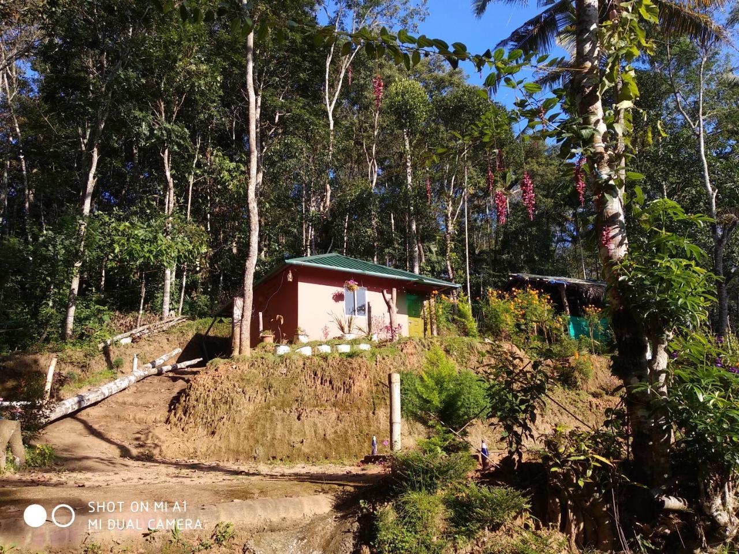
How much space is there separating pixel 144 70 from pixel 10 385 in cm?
1289

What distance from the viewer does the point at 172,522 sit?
4.50 meters

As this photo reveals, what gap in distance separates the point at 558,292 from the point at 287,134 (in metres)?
15.4

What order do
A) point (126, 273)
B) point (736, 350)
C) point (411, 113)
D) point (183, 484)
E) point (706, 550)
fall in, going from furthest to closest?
1. point (411, 113)
2. point (126, 273)
3. point (183, 484)
4. point (736, 350)
5. point (706, 550)

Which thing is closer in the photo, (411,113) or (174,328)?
(174,328)

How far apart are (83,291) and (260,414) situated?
15959mm

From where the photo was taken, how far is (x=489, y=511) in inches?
162

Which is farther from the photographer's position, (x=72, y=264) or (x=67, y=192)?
(x=67, y=192)

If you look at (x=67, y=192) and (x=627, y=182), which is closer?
(x=627, y=182)

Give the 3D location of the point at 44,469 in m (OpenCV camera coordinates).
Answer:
(-5.29, 3.13, 7.75)

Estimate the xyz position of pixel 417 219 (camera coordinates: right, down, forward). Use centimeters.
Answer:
(250, -298, 2475)

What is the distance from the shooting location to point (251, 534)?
15.2 ft

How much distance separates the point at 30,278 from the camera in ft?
58.4

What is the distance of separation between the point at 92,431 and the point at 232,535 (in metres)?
7.95

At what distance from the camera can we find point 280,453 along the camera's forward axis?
987cm

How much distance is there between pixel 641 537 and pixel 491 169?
216 inches

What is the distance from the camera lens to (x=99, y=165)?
71.3 ft

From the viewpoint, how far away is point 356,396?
35.2 ft

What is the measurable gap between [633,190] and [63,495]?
247 inches

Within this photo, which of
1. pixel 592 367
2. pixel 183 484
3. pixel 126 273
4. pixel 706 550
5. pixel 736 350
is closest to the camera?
pixel 706 550

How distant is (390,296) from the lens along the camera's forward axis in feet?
48.0

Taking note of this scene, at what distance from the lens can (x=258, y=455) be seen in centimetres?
988

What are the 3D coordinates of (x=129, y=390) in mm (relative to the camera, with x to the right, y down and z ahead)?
(-6765, 3208, 13406)
